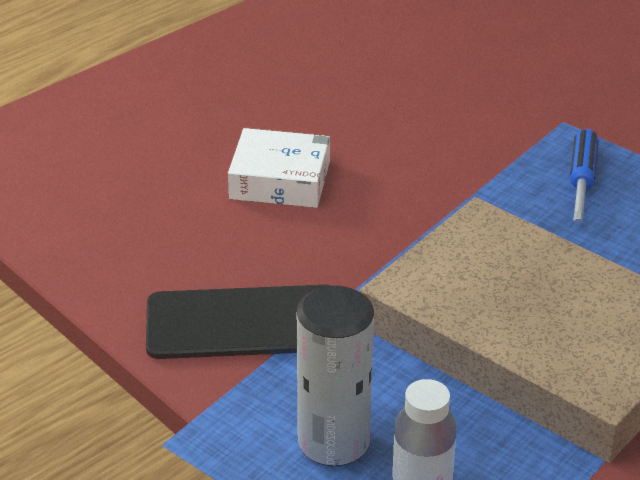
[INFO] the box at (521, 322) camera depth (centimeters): 120
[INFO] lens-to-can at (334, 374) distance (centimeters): 108
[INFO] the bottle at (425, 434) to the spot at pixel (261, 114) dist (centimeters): 51
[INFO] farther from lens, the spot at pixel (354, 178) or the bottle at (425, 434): spot at pixel (354, 178)
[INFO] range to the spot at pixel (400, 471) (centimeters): 109
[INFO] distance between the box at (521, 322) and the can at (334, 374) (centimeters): 19
